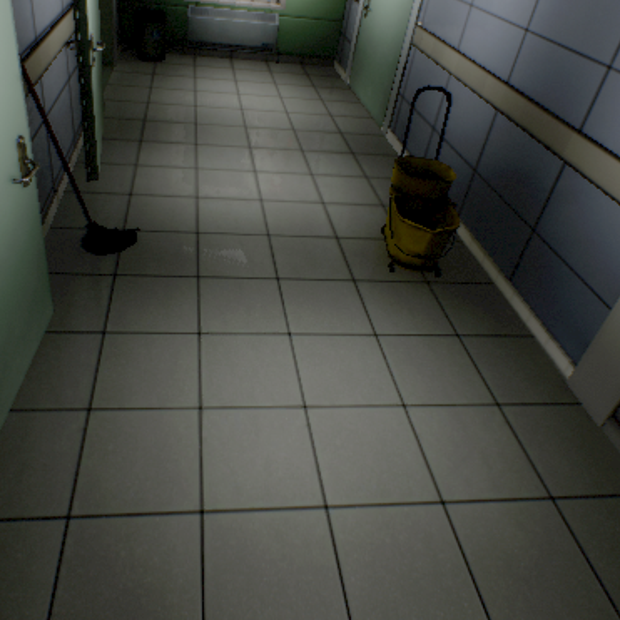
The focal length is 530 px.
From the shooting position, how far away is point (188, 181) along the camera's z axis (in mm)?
4158

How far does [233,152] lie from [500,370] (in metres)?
2.93

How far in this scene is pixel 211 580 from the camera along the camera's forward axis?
199cm

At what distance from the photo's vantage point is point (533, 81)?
3.29 metres

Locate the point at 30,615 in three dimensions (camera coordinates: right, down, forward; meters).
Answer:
(-0.92, 0.99, 1.79)

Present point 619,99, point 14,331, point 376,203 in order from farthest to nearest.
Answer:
point 376,203 > point 619,99 > point 14,331

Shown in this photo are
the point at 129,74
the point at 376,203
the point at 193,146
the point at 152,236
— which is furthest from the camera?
the point at 129,74

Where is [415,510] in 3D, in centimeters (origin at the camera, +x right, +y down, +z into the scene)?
(41, 80, 236)

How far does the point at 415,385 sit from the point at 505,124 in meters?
1.92

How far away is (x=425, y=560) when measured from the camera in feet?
7.24

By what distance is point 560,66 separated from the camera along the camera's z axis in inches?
121

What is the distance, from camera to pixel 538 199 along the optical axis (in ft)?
10.8

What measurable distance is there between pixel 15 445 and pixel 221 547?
3.14ft

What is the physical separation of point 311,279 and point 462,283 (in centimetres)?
103

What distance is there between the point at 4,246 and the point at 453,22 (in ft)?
12.5

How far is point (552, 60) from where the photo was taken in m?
3.13

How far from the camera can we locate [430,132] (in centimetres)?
461

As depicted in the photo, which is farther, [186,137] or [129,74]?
[129,74]

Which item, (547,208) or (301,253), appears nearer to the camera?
(547,208)

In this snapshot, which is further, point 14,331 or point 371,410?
point 371,410

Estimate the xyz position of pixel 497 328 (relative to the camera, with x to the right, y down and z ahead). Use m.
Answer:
(1.10, 0.09, 3.38)

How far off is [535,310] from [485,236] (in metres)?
0.71

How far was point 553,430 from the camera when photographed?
284cm
